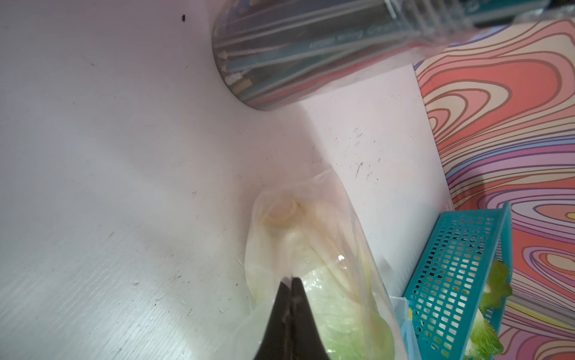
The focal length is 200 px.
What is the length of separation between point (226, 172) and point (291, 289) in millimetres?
114

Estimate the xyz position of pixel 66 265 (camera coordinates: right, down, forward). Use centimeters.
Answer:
(-13.4, 5.0, 12.1)

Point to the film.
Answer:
(311, 255)

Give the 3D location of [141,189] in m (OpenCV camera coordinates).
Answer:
(-0.102, 0.008, 0.139)

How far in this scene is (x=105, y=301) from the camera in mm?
133

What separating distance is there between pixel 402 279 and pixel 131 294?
0.421 metres

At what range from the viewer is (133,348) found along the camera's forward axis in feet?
0.475

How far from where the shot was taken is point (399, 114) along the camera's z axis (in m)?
0.327

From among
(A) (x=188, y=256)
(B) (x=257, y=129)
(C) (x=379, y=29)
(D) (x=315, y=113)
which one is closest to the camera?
(C) (x=379, y=29)

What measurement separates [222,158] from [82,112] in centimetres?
8.6

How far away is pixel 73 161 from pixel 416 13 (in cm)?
18.2

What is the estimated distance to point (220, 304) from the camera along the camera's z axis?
0.589 feet

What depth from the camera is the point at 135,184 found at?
0.450 ft

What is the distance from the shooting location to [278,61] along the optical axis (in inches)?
4.69

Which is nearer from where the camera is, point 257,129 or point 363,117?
point 257,129

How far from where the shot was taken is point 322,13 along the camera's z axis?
3.23 inches

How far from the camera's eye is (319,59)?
107mm

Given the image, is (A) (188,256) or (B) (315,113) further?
(B) (315,113)
